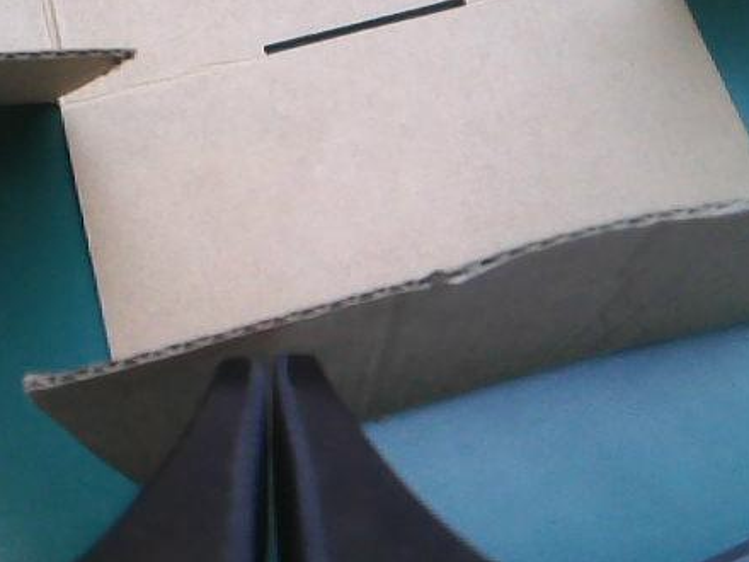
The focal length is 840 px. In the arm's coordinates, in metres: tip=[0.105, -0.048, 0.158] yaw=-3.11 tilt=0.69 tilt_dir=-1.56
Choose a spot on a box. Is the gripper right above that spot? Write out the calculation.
Box: at (405, 189)
Spot straight below the gripper: (265, 448)
Offset right in the image ~ 0.040 m
Offset up in the image ~ 0.067 m
Image right, in the arm's axes = (cos(yaw), sin(yaw)) = (cos(-3.11), sin(-3.11)) = (-1.000, -0.032)
Image up, in the arm's axes = (-sin(yaw), cos(yaw)) = (0.032, -1.000)
Move = offset right * image right + offset up * image up = 0.040 * (-1.000, -0.032) + 0.067 * (0.032, -1.000) = (-0.038, -0.068) m
Goal = tip + move = (0.105, -0.048) + (-0.038, -0.068) = (0.067, -0.116) m
Length of the move = sqrt((-0.038)**2 + (-0.068)**2) = 0.078 m
Lined up (within 0.02 m)? 0.078 >= 0.02, so no
